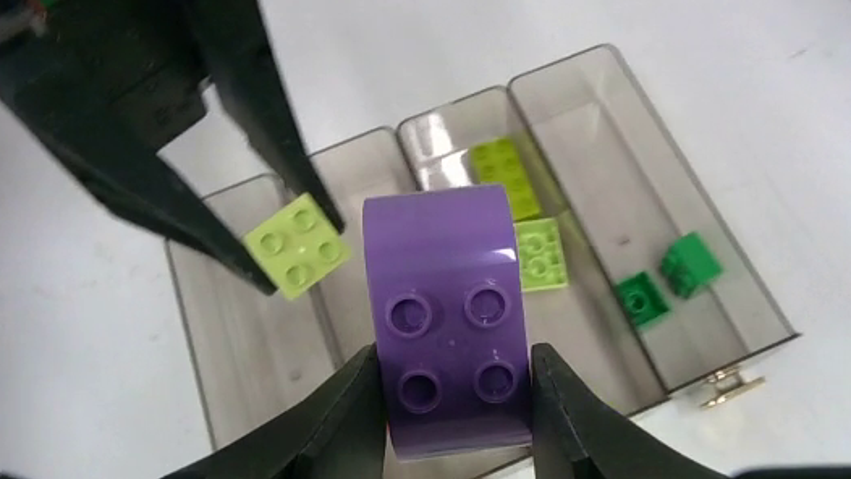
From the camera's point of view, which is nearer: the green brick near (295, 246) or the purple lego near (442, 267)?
Going with the purple lego.
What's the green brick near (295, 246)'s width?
0.031 m
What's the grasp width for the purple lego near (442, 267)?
I'd say 0.030 m.
